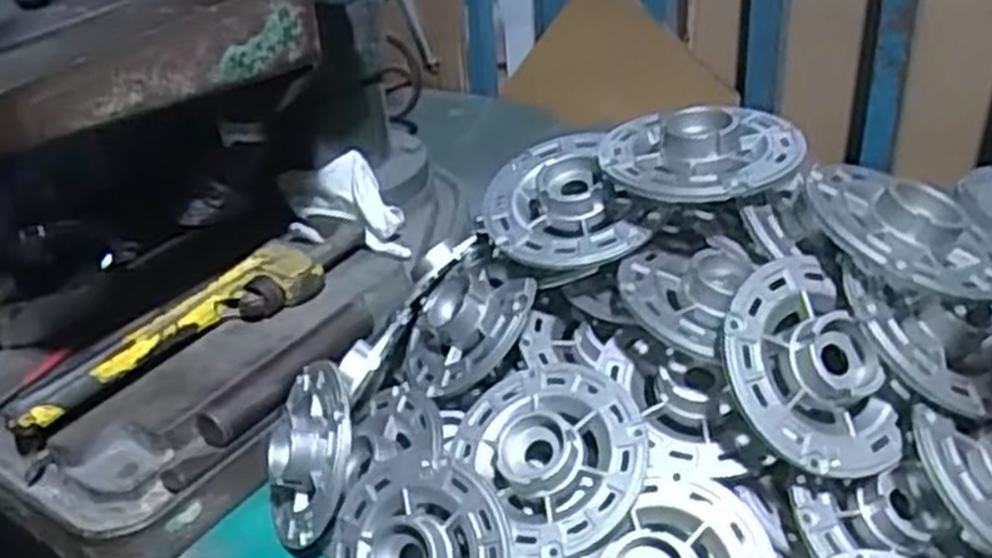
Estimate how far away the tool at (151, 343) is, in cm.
65.1
